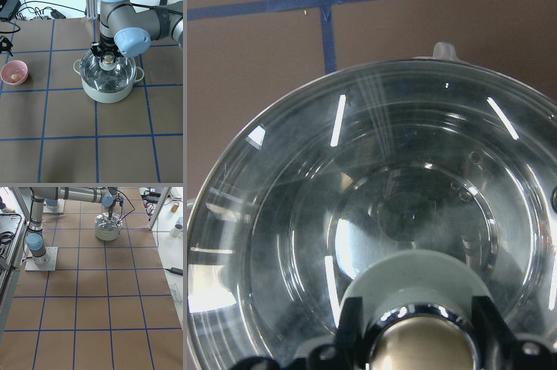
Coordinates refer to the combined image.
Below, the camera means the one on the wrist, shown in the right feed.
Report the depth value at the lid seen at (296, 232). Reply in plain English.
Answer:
The distance between the lens and the lid seen at (296, 232) is 10.4in.
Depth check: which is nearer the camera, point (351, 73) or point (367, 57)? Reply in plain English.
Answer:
Of point (351, 73) and point (367, 57), the lower depth value goes to point (351, 73).
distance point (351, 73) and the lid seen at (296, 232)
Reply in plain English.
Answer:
Going straight from point (351, 73) to the lid seen at (296, 232) covers 5.0in.
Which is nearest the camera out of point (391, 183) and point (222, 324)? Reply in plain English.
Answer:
In this photo, of point (391, 183) and point (222, 324), the one closer to the camera is point (222, 324).
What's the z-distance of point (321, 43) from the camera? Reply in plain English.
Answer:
Point (321, 43) appears at a camera distance of 12.2in.
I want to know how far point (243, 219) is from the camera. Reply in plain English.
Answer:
In camera coordinates, point (243, 219) has a depth of 8.5in.
